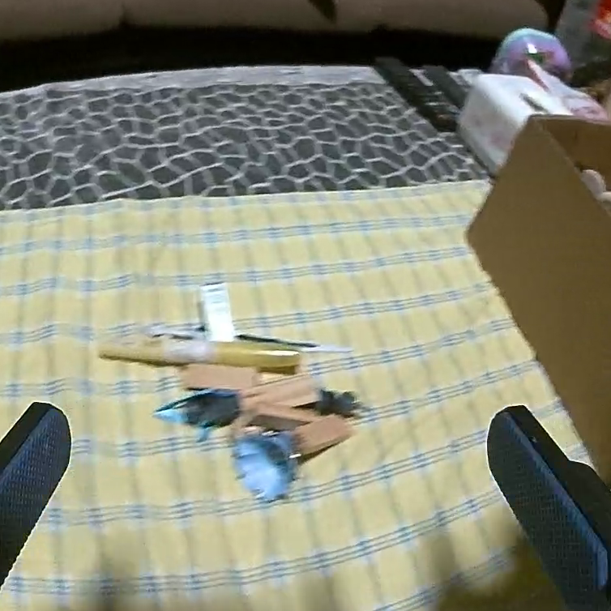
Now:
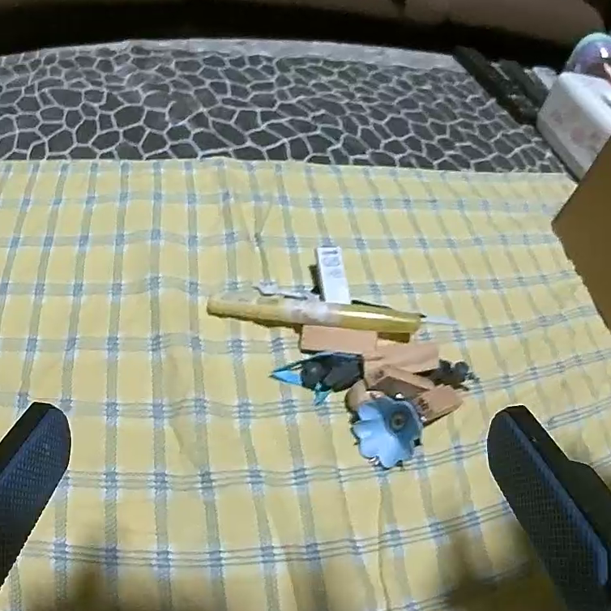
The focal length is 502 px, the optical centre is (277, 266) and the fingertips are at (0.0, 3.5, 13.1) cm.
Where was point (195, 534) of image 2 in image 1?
[86, 565]
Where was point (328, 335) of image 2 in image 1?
[209, 372]
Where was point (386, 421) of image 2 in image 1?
[267, 455]
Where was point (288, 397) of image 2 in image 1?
[172, 434]
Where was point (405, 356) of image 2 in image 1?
[281, 392]
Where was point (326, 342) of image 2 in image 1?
[208, 379]
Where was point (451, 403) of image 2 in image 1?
[336, 434]
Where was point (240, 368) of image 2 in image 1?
[128, 408]
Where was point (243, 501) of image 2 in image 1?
[128, 534]
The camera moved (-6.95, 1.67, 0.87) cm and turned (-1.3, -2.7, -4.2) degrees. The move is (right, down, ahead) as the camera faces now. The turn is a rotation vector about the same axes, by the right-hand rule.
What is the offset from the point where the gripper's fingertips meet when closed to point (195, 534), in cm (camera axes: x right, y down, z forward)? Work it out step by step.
Match in image 1: (86, 565)
Lens distortion: too large to triangulate
Depth: about 24.8 cm
Right of the camera: about -4.6 cm
Down from the camera: about 14.9 cm
From the fingertips = (right, down, depth) - fingertips = (-4.6, 14.9, 24.8) - (0.0, 3.5, 13.1) = (-4.6, 11.4, 11.7) cm
Between the fingers? no
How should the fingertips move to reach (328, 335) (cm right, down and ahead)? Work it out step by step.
Match in image 1: (209, 372)
Lens distortion: small
Without the rotation = (209, 372) rotated by (1.3, 2.7, 4.2) degrees = (226, 355)
Parallax in x = 226 - 328 = -102 px
Pixels from centre = 226 - 277 = -51 px
Depth = (focal length * move right - pixels from centre * move ahead) / parallax = (502 * (-6.95) - (-51) * 0.87) / (-102) = (-3488.9 - (-44.37)) / (-102) = -3444.53 / (-102) = 33.8 cm
Right of the camera = (x - centre x) * depth / focal length = (328 - 277) * 33.8 / 502 = 3.4 cm
Down from the camera = (y - centre y) * depth / focal length = (335 - 266) * 33.8 / 502 = 4.6 cm
From the fingertips = (right, down, depth) - fingertips = (3.4, 4.6, 33.8) - (0.0, 3.5, 13.1) = (3.4, 1.1, 20.7) cm
Between the fingers? no
